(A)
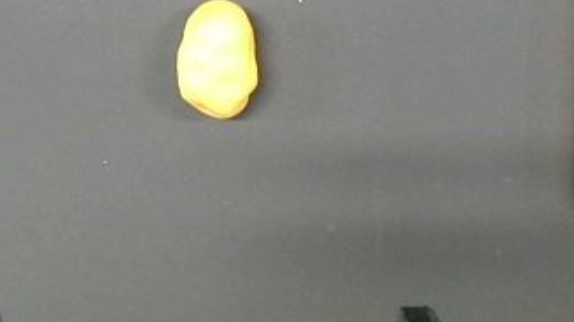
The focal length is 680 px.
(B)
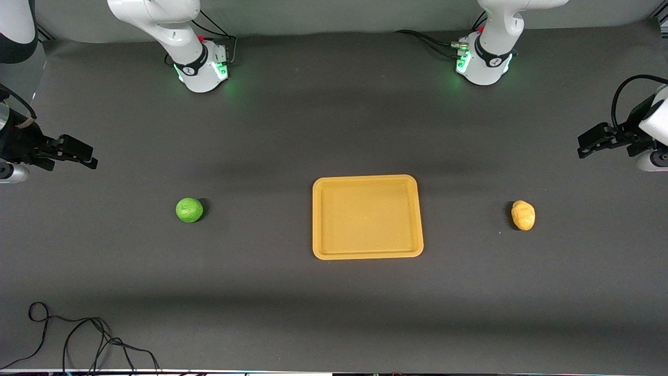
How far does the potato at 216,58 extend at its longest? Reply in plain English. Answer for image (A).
It's 9.3 centimetres long.

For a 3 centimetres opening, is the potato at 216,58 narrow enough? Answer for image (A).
Nope

